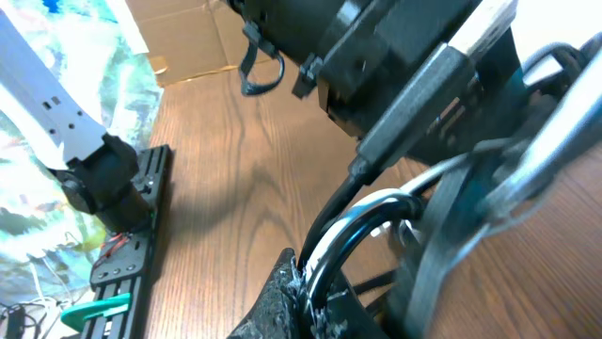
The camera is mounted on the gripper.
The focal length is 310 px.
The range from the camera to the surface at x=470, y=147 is 12.3 cm.
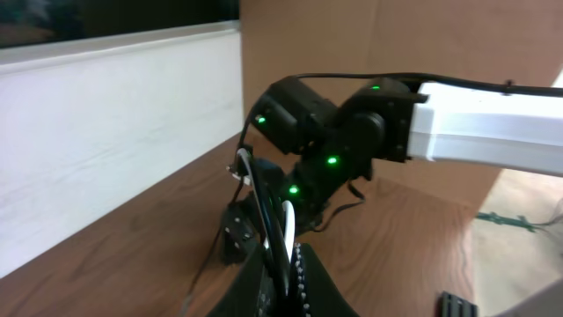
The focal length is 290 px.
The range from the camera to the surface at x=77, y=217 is 62.6 cm.
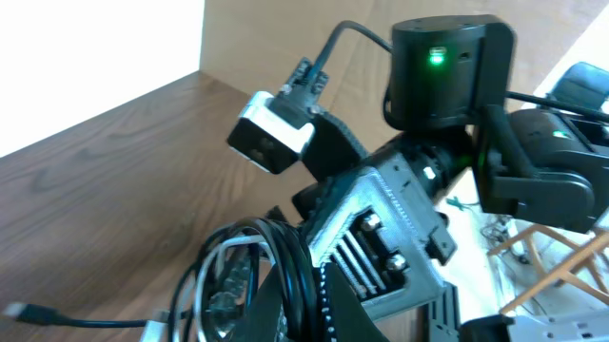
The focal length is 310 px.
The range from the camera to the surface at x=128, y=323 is 38.0 cm.
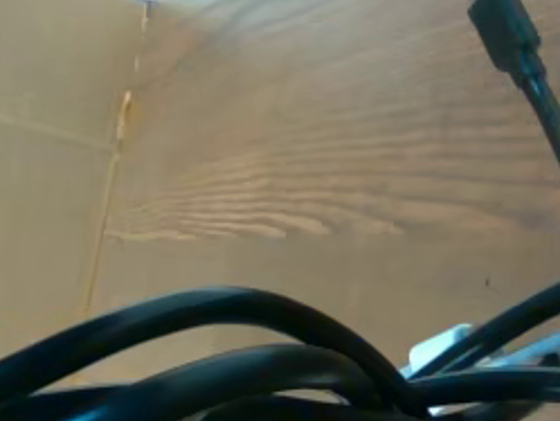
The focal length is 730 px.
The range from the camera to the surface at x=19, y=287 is 92.6 cm.
